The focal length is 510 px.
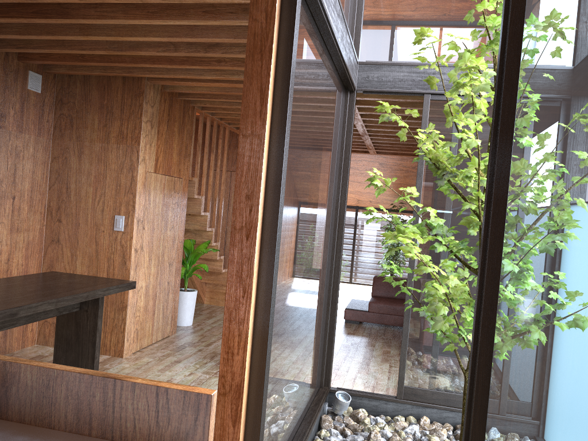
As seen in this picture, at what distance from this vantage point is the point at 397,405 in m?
3.78

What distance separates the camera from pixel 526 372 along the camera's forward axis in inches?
65.9

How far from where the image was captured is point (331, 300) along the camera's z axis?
3868mm

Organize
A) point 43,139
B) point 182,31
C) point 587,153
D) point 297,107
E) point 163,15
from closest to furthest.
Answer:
point 587,153 → point 297,107 → point 163,15 → point 182,31 → point 43,139

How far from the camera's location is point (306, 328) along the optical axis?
10.0ft

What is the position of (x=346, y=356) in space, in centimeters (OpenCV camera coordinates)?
(42, 127, 483)

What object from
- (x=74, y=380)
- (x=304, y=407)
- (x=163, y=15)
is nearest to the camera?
(x=74, y=380)

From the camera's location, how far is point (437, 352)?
3743 mm

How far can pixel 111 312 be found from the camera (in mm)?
4226

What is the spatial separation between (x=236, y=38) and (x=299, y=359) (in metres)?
1.88

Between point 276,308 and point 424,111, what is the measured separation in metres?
2.16

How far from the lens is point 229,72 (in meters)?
3.85

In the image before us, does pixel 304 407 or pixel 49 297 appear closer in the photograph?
pixel 49 297

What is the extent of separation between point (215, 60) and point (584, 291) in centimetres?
281

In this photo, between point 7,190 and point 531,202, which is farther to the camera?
point 7,190

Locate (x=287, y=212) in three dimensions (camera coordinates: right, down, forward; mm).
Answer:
(-65, -51, 2311)

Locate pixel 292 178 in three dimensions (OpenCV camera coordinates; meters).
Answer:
(-0.05, -0.21, 2.34)

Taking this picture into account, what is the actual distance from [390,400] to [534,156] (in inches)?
103

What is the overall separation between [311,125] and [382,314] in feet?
13.4

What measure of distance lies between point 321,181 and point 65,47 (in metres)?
2.02

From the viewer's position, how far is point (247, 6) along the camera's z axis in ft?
8.70

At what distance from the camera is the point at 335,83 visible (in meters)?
3.31

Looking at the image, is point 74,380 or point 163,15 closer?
point 74,380
